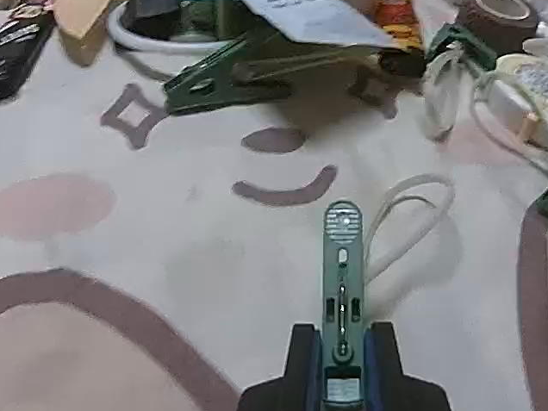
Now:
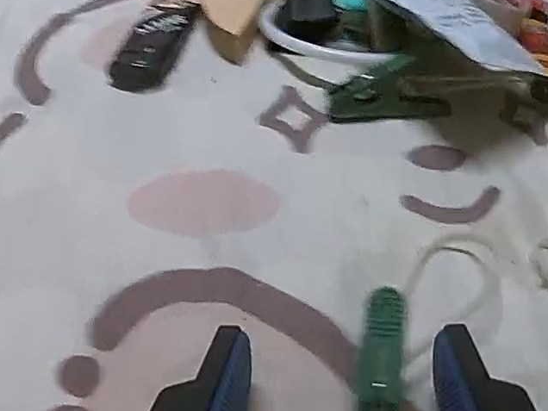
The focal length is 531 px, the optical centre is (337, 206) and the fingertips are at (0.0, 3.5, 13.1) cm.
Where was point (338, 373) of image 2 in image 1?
[162, 363]
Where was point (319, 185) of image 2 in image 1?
[153, 180]
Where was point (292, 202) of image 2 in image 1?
[126, 199]
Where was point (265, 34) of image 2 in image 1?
[111, 35]
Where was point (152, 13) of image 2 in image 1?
[9, 25]
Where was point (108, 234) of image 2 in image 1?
out of view
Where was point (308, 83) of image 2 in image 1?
[152, 78]
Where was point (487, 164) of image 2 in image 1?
[327, 142]
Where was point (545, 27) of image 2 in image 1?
out of view
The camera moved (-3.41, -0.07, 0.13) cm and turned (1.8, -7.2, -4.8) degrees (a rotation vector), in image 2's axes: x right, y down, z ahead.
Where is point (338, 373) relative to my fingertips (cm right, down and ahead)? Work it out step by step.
Match in image 1: (162, 363)
Lens distortion: too large to triangulate
Depth by eye ≈ 13.7 cm
Right of the camera ≈ 0.0 cm
Down from the camera ≈ 4.5 cm
From the fingertips = (right, down, depth) - fingertips = (0.0, 4.5, 13.7) - (0.0, 3.5, 13.1) = (0.0, 1.0, 0.6) cm
Between the fingers? maybe
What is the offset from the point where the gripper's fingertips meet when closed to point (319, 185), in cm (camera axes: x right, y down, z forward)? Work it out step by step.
Match in image 1: (153, 180)
Lens distortion: too large to triangulate
Depth by eye ≈ 17.9 cm
Right of the camera = (x - centre x) * depth / focal length = (319 - 337) * 17.9 / 531 = -0.6 cm
Down from the camera = (y - centre y) * depth / focal length = (185 - 206) * 17.9 / 531 = -0.7 cm
From the fingertips = (right, down, depth) - fingertips = (-0.6, -0.7, 17.9) - (0.0, 3.5, 13.1) = (-0.6, -4.2, 4.8) cm
Between the fingers? no
